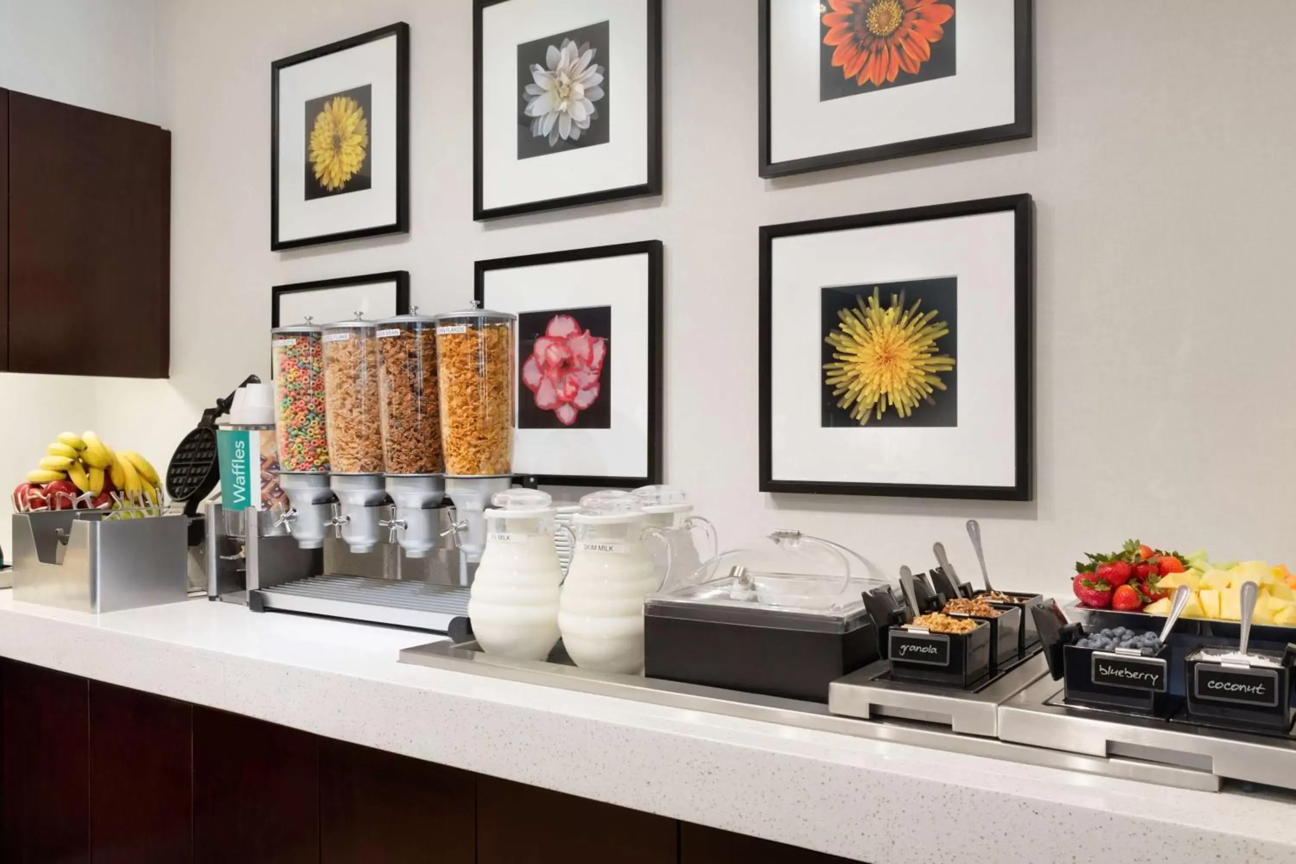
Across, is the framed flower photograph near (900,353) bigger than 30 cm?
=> yes
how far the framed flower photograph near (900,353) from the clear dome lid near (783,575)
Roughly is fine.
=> In the real scene, the framed flower photograph near (900,353) and the clear dome lid near (783,575) are separated by 50 cm, point to point.
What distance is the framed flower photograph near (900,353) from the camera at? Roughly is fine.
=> Along the camera's viewing axis, the framed flower photograph near (900,353) is 259 cm out.
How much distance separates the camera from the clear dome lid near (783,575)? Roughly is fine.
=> The camera is separated from the clear dome lid near (783,575) by 233 cm.
